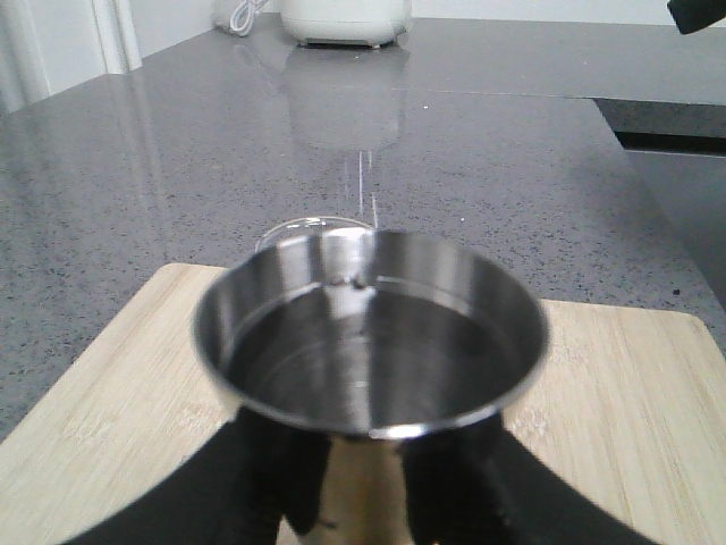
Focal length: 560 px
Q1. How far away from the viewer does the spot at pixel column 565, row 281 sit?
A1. Approximately 33.0cm

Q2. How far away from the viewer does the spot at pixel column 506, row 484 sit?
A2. Approximately 7.1cm

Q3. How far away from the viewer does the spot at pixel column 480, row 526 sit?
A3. Approximately 7.0cm

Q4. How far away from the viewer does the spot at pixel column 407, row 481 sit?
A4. Approximately 6.9cm

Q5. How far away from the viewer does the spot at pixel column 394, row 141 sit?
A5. Approximately 54.0cm

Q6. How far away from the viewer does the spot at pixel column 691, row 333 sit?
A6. Approximately 26.1cm

